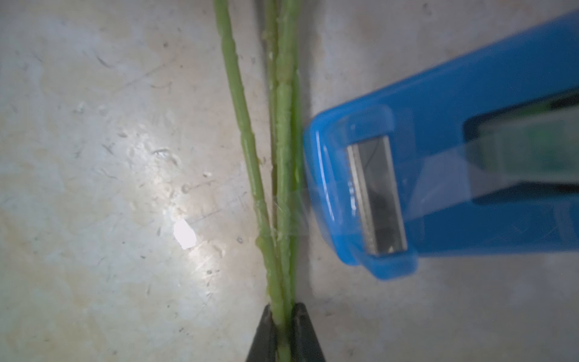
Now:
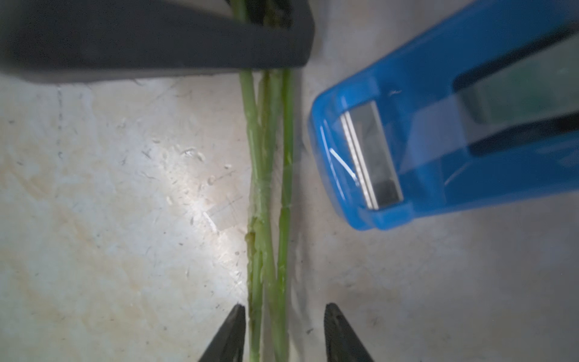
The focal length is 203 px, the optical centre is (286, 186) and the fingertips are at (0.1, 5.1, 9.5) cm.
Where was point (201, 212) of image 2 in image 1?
[171, 222]
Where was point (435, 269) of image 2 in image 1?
[415, 302]
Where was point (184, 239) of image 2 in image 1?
[148, 252]
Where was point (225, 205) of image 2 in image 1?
[199, 218]
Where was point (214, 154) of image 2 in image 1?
[192, 158]
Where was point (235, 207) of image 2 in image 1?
[212, 221]
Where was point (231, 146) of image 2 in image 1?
[213, 152]
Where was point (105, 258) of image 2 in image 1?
[44, 267]
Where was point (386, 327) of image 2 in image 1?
[362, 357]
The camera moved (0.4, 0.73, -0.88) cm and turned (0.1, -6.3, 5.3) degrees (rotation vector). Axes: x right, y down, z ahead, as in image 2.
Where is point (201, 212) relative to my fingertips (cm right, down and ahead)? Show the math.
In image 1: (171, 222)
Lens distortion: small
With the camera's turn undone = (171, 222) rotated by (-0.1, 6.3, -5.3) degrees = (202, 229)
Disparity in y = 229 - 212 = 17 px
Pixels from centre = 229 - 186 = 43 px
Depth = (focal length * move down - pixels from centre * move ahead) / disparity = (203 * 0.73 - 43 * (-0.88)) / 17 = (148.19 - (-37.84)) / 17 = 186.03 / 17 = 10.9 cm
Right of the camera = (x - centre x) * depth / focal length = (201 - 286) * 10.9 / 203 = -4.6 cm
Down from the camera = (y - centre y) * depth / focal length = (212 - 186) * 10.9 / 203 = 1.4 cm
Offset = (right, down, depth) - fingertips = (-4.6, 1.4, 10.9) - (0.1, 5.1, 9.5) = (-4.7, -3.7, 1.4) cm
Would the fingertips close on that exact spot? no
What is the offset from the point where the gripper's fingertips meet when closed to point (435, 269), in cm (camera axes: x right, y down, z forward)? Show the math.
In image 1: (415, 302)
Lens distortion: small, but non-square pixels can throw off triangulation
Depth: about 9.4 cm
Right of the camera: about 6.9 cm
Down from the camera: about 3.6 cm
Offset = (right, down, depth) - fingertips = (6.9, 3.6, 9.4) - (0.1, 5.1, 9.5) = (6.8, -1.5, -0.1) cm
Would the fingertips close on that exact spot? no
